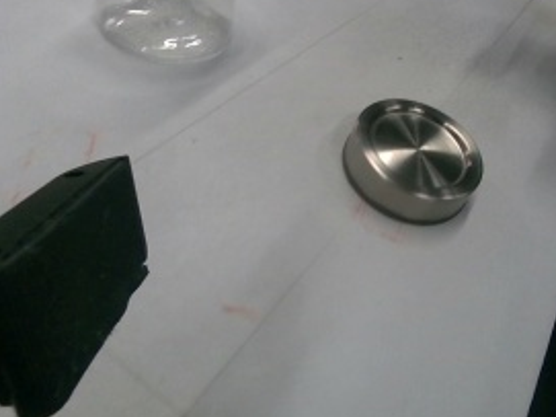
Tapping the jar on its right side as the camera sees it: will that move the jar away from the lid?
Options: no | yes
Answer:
yes
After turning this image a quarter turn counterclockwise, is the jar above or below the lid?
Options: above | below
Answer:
below
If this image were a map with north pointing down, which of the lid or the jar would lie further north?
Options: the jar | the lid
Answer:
the lid
